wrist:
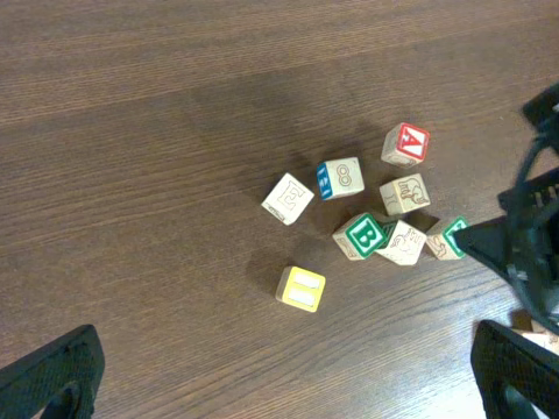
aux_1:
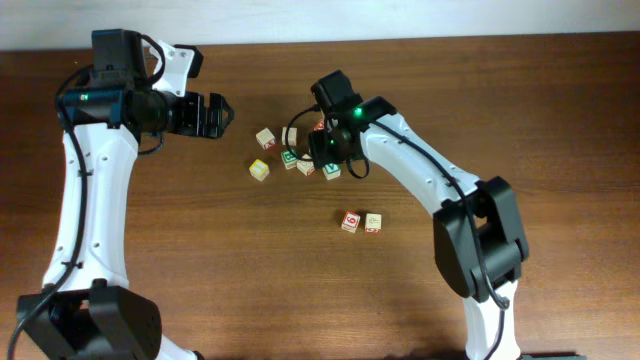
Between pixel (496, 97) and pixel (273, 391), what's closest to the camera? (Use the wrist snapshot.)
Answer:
pixel (273, 391)
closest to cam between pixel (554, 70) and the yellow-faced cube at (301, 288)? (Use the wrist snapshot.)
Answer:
yellow-faced cube at (301, 288)
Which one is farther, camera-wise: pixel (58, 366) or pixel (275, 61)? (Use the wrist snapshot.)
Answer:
pixel (275, 61)
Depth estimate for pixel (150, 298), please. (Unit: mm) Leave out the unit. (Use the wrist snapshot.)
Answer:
311
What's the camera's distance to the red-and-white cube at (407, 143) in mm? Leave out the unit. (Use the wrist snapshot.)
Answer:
347
